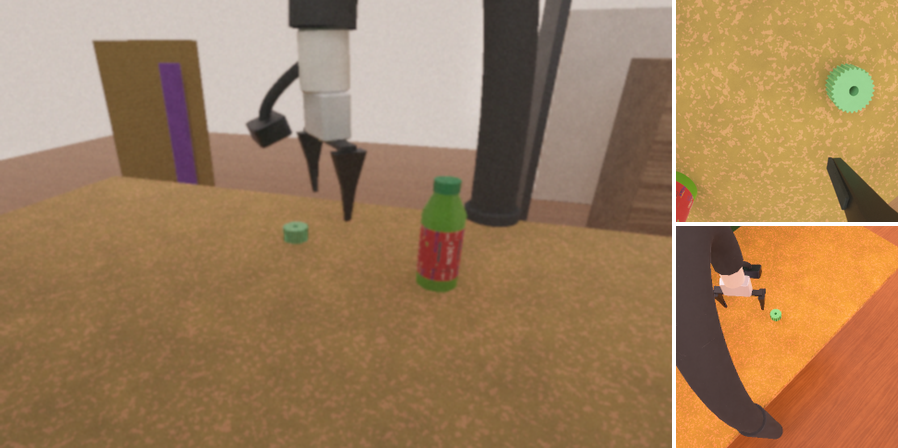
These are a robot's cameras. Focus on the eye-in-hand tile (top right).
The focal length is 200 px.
depth at the point at 733,213	22.5 centimetres.
the gear at 844,84 camera depth	14.9 centimetres.
the point at 783,64 depth from viewpoint	16.1 centimetres.
the point at 861,91 distance from lens	15.1 centimetres.
the point at 711,135 behind the point at 854,28 (depth)	2.9 centimetres.
distance between the gear at 844,84 and the point at 711,135	13.0 centimetres.
